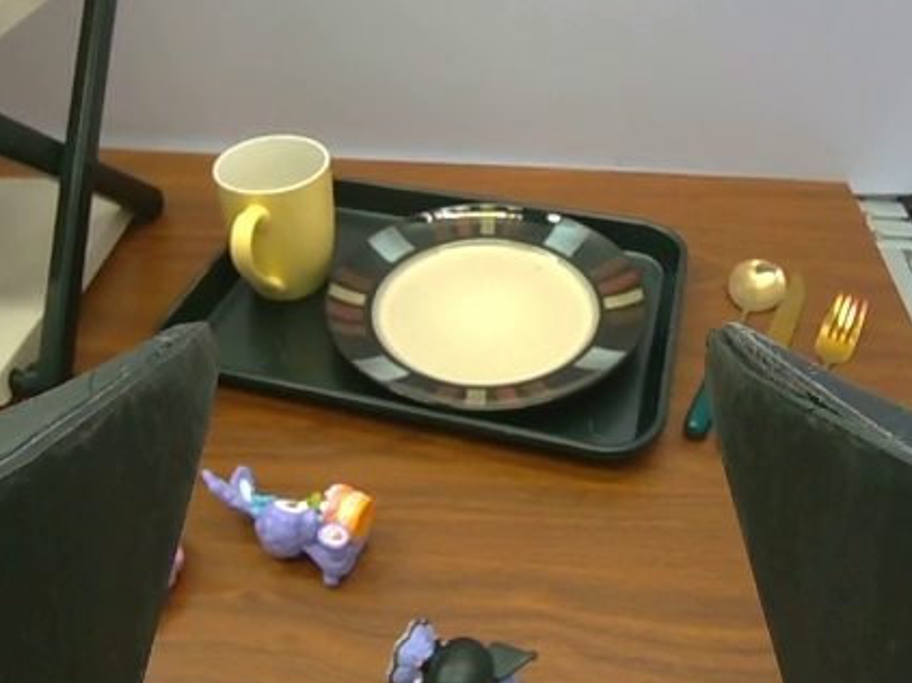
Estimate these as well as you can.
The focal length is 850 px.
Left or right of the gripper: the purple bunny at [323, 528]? Left!
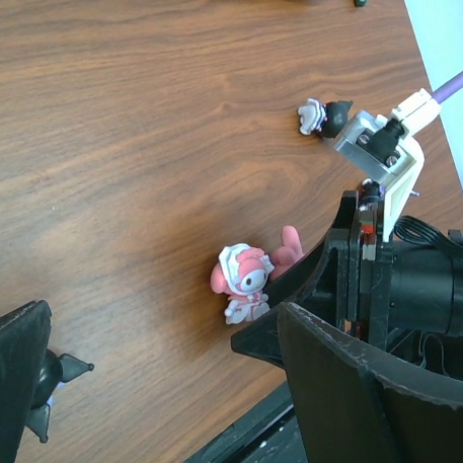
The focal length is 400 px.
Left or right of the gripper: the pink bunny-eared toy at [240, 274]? Right!
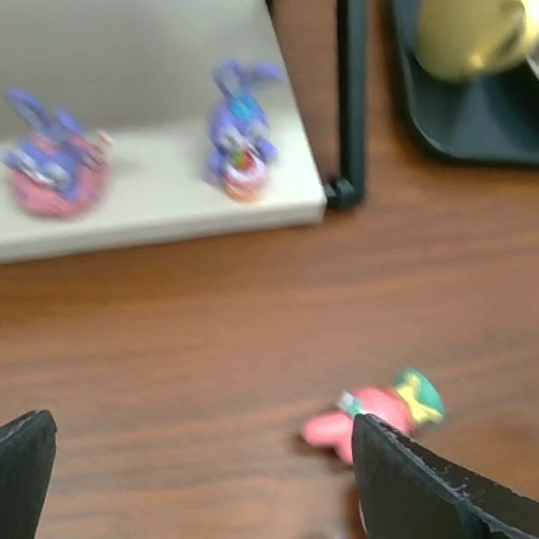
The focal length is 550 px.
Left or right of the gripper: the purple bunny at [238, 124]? Right!
